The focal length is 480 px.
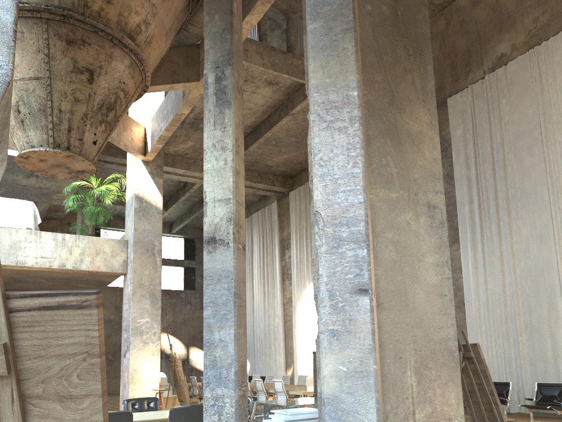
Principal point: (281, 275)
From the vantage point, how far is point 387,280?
393 cm

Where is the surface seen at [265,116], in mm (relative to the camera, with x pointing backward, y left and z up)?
(-15847, 514, 5254)

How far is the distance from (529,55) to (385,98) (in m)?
9.78

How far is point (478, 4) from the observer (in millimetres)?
13280

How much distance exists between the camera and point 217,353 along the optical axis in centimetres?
436

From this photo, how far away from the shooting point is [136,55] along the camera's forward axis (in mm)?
5465

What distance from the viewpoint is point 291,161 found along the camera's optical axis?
19.5m

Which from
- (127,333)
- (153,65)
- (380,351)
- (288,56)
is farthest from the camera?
(288,56)

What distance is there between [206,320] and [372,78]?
2.62m

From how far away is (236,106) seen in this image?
190 inches

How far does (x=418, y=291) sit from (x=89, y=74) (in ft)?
13.2

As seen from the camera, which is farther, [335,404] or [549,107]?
[549,107]

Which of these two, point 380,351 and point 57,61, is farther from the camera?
point 57,61

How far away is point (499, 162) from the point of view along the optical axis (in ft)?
39.9

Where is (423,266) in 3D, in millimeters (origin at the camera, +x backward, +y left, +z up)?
(-4175, -1237, 82)

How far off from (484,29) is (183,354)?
2109 centimetres

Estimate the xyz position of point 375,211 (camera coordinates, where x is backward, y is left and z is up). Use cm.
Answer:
(-399, -78, 53)

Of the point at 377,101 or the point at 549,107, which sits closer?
the point at 377,101

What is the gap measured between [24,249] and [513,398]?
11187 millimetres

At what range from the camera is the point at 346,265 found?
2.87 meters

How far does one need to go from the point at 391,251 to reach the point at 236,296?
4.73 ft

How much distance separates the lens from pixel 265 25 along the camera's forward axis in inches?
494

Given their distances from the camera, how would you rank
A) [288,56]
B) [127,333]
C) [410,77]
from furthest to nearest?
[288,56] → [127,333] → [410,77]
